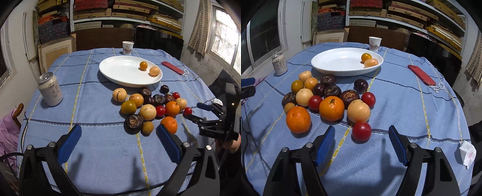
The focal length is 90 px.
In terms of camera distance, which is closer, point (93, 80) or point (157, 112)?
point (157, 112)

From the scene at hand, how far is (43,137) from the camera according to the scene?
16.1 cm

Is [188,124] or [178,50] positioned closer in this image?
[188,124]

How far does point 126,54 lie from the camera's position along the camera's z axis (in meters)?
0.55

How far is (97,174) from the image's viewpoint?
0.13m

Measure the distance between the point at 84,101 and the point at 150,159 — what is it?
0.755 feet

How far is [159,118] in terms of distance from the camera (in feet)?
0.76

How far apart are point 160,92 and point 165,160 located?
22.6 cm

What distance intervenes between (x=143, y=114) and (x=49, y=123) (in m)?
0.25

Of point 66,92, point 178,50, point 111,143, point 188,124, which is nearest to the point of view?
point 111,143

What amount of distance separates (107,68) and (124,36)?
1125 millimetres

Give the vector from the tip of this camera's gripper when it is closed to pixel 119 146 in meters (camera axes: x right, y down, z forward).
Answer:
(0.001, 0.064, 0.048)

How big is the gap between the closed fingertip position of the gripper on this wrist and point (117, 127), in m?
0.09

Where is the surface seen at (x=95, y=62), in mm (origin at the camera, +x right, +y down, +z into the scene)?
(-122, -193, 445)

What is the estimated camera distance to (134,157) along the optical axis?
162 mm

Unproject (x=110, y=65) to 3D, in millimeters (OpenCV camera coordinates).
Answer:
(-37, -149, 391)

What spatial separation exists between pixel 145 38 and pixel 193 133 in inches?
54.63

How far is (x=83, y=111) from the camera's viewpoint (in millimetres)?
234

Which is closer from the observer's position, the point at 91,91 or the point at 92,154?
the point at 92,154

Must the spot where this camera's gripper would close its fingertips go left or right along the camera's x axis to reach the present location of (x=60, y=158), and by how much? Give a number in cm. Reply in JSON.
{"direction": "left", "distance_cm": 4.9}

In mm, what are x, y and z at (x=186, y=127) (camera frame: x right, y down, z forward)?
(196, 82, 209)

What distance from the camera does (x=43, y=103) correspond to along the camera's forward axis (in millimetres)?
232

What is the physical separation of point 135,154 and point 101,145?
0.07 meters

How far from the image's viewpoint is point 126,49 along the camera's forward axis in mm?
520

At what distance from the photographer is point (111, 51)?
0.59 meters

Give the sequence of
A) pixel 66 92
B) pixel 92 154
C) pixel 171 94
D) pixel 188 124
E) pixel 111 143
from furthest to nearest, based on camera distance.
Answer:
1. pixel 171 94
2. pixel 66 92
3. pixel 188 124
4. pixel 111 143
5. pixel 92 154

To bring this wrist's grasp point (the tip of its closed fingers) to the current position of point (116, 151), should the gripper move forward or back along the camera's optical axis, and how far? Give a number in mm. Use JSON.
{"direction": "forward", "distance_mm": 38}
